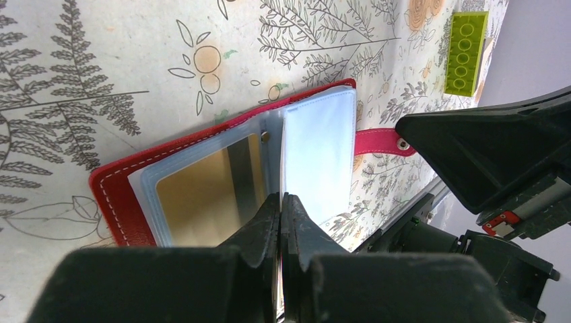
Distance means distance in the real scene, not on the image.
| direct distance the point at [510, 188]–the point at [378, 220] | 18 centimeters |
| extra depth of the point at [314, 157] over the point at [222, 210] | 4 centimeters |
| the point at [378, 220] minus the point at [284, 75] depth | 18 centimeters |
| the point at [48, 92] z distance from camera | 9 centimeters |
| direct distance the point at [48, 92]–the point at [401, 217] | 39 centimeters |
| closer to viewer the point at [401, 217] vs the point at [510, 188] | the point at [510, 188] |
